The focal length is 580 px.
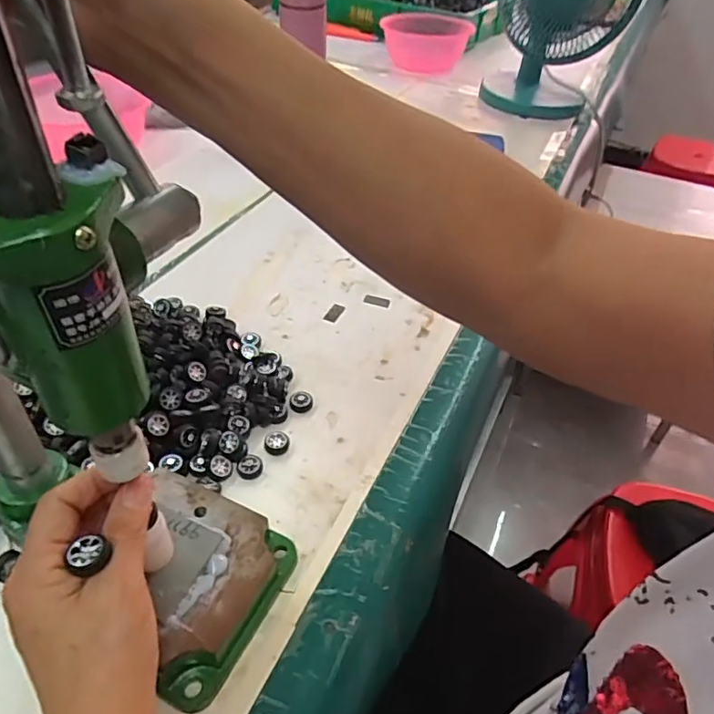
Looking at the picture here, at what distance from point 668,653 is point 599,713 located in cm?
4.2

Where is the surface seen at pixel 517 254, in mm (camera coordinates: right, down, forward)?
(80, -51, 289)

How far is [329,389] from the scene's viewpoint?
51.5 cm

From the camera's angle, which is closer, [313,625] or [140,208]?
[140,208]

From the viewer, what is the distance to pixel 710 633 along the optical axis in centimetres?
23.3

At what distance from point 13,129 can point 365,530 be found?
33.3 centimetres

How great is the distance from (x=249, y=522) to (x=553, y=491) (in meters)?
1.18

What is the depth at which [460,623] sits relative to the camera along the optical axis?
73.1 cm

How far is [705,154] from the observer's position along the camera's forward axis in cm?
200.2

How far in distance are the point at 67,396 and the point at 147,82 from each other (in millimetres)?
144

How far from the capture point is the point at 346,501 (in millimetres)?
437

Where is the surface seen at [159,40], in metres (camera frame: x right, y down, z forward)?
(-0.083, -0.132, 0.243)

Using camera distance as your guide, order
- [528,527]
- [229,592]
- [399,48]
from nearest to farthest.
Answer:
[229,592] < [399,48] < [528,527]

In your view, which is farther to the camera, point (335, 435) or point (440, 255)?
point (335, 435)

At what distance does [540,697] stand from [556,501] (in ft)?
3.39

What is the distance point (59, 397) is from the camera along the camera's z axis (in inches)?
9.13

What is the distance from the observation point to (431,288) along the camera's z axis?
1.012 feet

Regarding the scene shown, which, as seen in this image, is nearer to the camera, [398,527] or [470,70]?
[398,527]

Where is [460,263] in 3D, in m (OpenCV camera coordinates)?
(0.052, -0.047, 0.292)

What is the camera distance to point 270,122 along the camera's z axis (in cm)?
26.2

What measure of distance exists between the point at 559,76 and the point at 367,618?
113.2cm

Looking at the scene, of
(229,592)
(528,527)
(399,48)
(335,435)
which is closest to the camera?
(229,592)

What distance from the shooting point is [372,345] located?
1.863 feet
